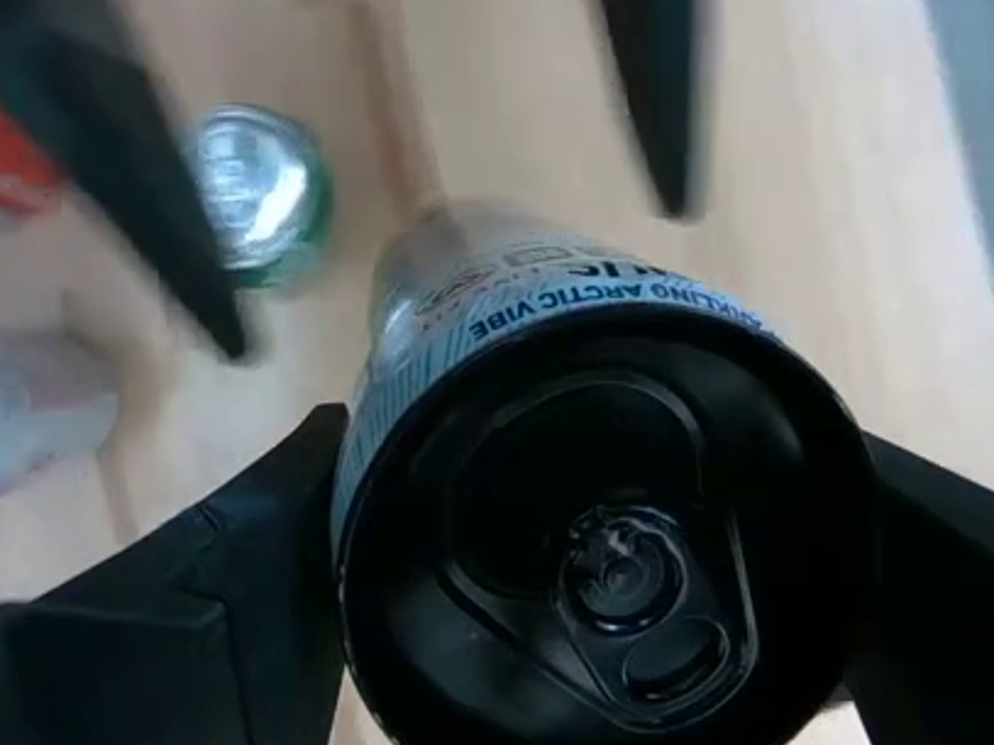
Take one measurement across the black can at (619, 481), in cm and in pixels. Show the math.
Physical size ≈ 5.4 cm
Opposite edges: (337, 484), (870, 480)
Apparent size = sqrt((870 - 337)^2 + (484 - 480)^2) = 533 px
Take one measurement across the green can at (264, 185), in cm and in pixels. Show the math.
Physical size ≈ 6.2 cm
Opposite edges: (238, 106), (296, 277)
Apparent size = sqrt((296 - 238)^2 + (277 - 106)^2) = 181 px
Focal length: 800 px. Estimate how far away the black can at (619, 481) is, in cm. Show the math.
Distance from the camera = focal length * physical size / apparent size = 800 * 5.4 / 533 = 8.1 cm
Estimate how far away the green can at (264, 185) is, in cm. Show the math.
Distance from the camera = focal length * physical size / apparent size = 800 * 6.2 / 181 = 27.4 cm
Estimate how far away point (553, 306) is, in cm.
7.5
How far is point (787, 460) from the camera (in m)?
0.081
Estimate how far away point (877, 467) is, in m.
0.085
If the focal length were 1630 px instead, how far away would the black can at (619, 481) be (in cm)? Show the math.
Distance from the camera = focal length * physical size / apparent size = 1630 * 5.4 / 533 = 16.5 cm
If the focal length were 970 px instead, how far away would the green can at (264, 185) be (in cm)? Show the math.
Distance from the camera = focal length * physical size / apparent size = 970 * 6.2 / 181 = 33.2 cm
